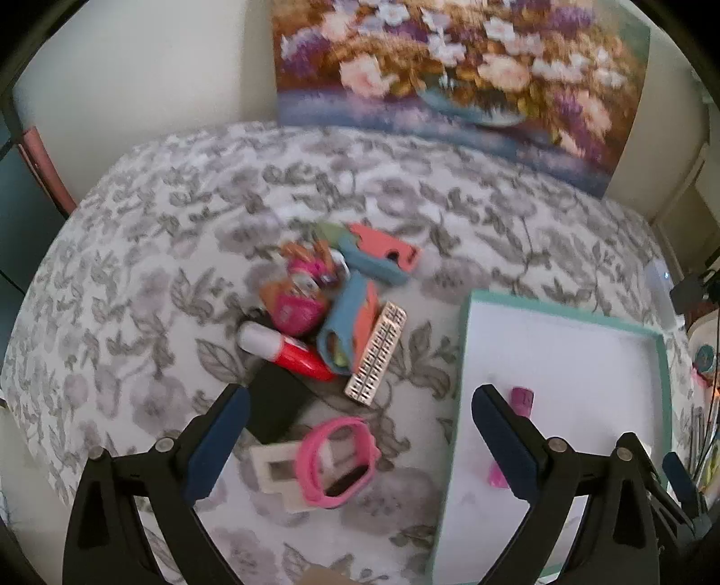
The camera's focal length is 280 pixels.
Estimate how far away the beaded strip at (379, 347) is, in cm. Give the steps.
True size ≈ 7.9 cm
Edge pixels: (355, 401), (398, 306)
Size in the image = √((398 − 355)² + (401 − 306)²) = 104 px
Distance = focal length × true size ÷ size in the image = 280 × 7.9 ÷ 104 = 21.3 cm
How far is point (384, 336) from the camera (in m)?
0.20
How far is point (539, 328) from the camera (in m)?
0.21
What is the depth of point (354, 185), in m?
0.30
